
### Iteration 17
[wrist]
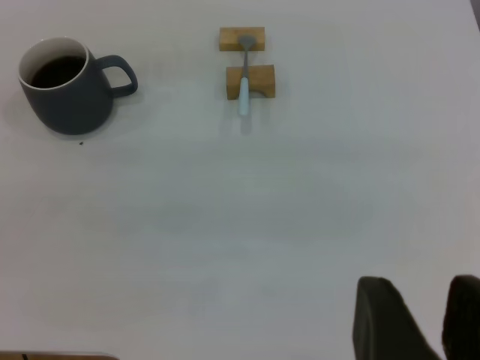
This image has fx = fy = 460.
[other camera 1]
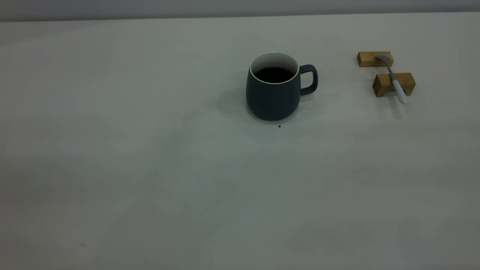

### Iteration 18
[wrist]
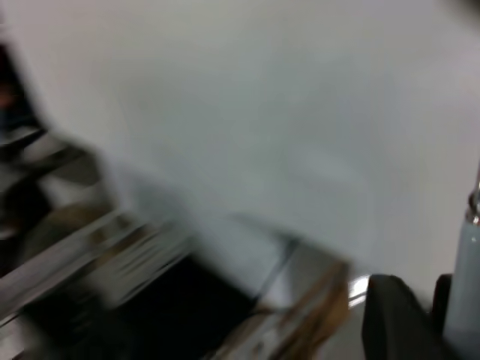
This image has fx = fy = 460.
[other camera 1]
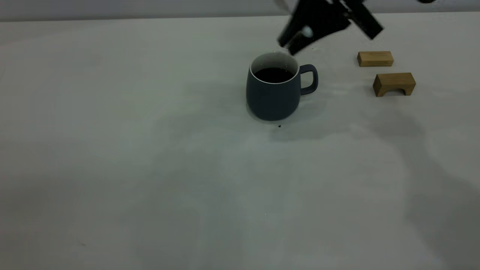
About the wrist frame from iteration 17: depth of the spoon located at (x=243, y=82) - 539mm
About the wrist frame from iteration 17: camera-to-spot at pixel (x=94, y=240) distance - 495mm
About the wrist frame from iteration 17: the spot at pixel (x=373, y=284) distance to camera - 116mm
